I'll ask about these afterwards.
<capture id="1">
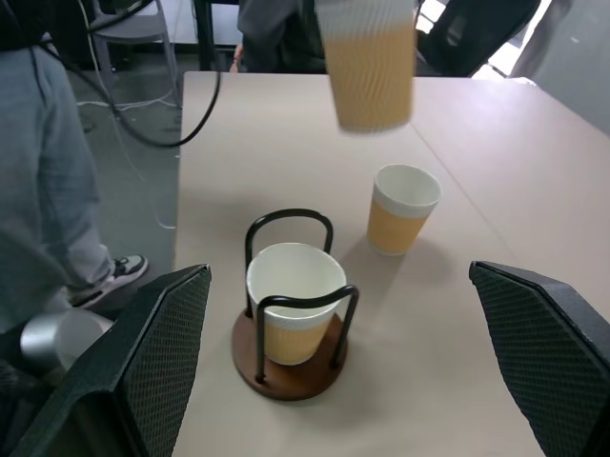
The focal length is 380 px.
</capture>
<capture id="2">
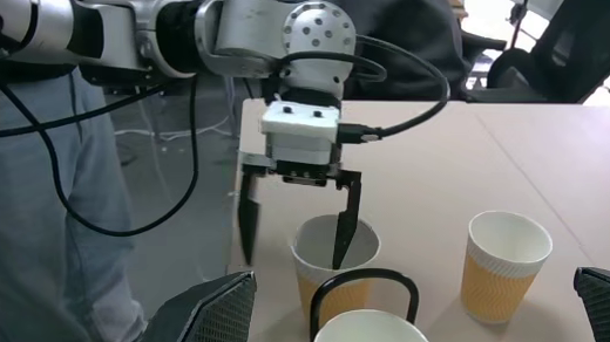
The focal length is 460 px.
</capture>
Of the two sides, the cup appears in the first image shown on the right.
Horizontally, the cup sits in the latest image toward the right.
